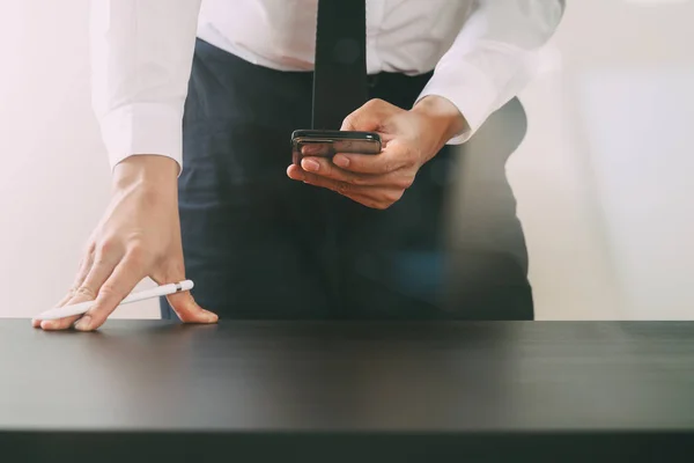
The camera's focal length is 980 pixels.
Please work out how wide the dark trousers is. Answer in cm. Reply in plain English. That'd be about 36.5 cm.
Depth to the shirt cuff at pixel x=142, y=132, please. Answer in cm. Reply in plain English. That's 112.5 cm.
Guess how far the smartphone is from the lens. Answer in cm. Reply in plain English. 105.5 cm or so.
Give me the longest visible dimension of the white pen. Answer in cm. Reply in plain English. Estimated 16.1 cm.
